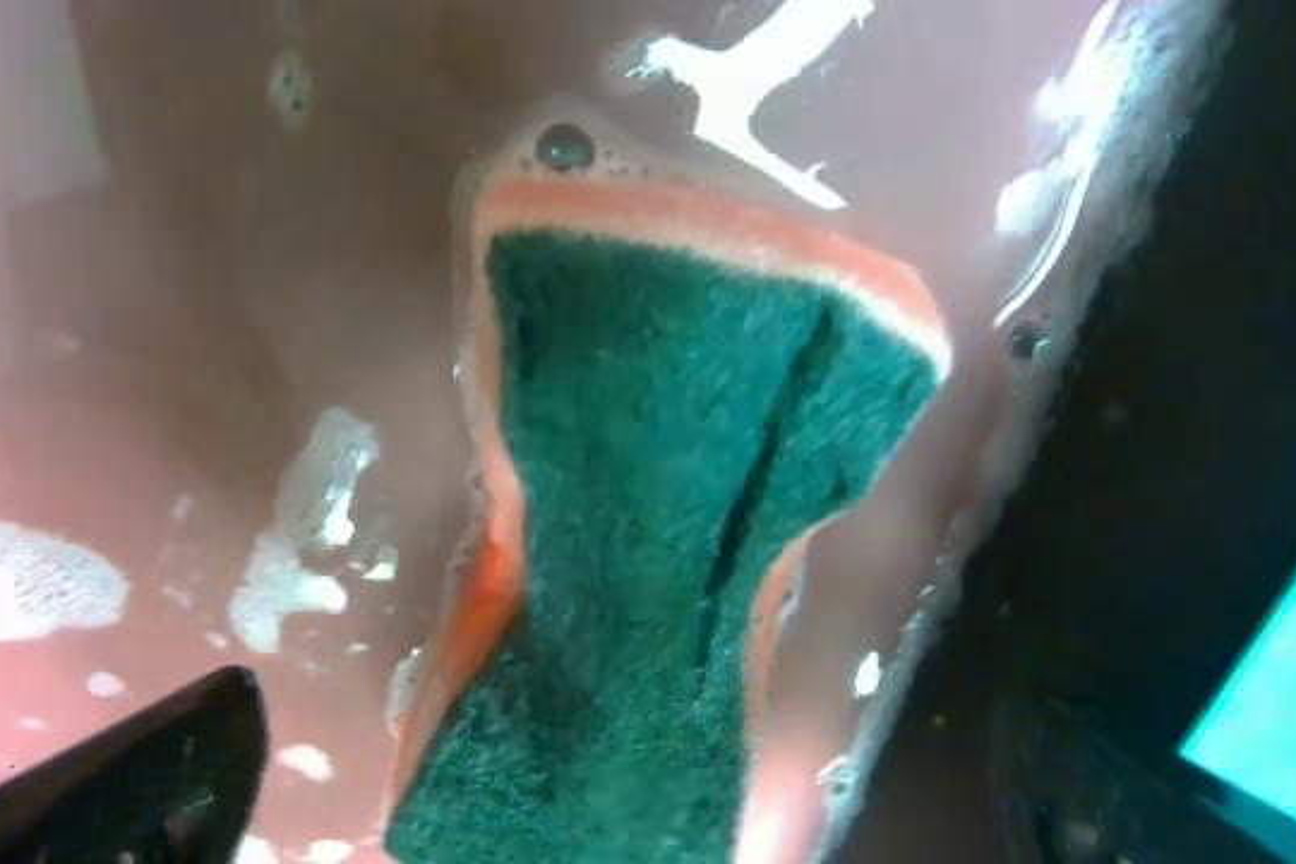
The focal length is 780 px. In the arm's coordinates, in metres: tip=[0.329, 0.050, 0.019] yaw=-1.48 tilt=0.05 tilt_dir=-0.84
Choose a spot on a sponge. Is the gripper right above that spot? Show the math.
Sponge: at (764, 308)
Where the gripper would land: (623, 710)
Gap right in the image ~ 0.013 m
Gap up in the image ~ 0.051 m
Image right, in the arm's axes = (cos(yaw), sin(yaw)) = (cos(-1.48), sin(-1.48)) = (0.091, -0.996)
Image up, in the arm's axes = (-sin(yaw), cos(yaw)) = (0.996, 0.091)
Move = gap right * image right + gap up * image up = 0.013 * (0.091, -0.996) + 0.051 * (0.996, 0.091) = (0.052, -0.008) m
Goal = tip + move = (0.329, 0.050) + (0.052, -0.008) = (0.381, 0.042) m
Distance to move = sqrt(0.052**2 + (-0.008)**2) = 0.053 m
Lined up (within 0.02 m)? 0.053 >= 0.02, so no
